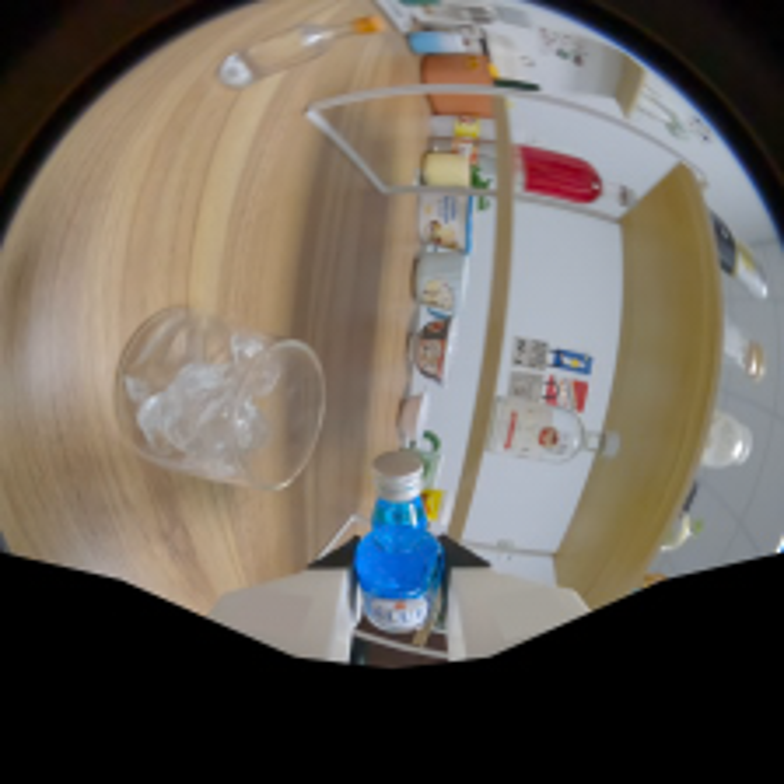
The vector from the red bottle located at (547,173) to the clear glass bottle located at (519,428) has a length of 171 mm.
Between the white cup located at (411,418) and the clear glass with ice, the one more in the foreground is the clear glass with ice.
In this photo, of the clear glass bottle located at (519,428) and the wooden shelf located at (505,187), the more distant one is the clear glass bottle.
